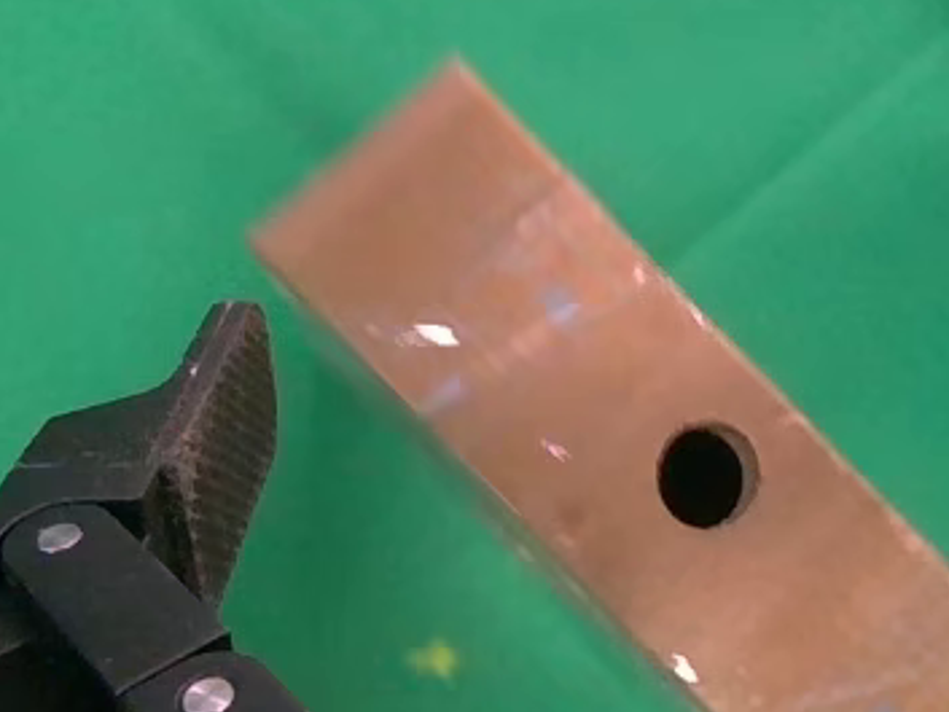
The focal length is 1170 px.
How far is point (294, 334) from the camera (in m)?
0.435
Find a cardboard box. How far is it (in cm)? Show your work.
Location: (444, 245)
Edge pixels: (575, 585), (776, 391)
Apparent size = √((776 - 575)² + (585 - 391)²) = 279 px
Physical size ≈ 5.1 cm
Depth = focal length · physical size / apparent size = 1170 · 5.1 / 279 = 21.4 cm
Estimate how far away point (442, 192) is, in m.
0.207
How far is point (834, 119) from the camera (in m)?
0.491
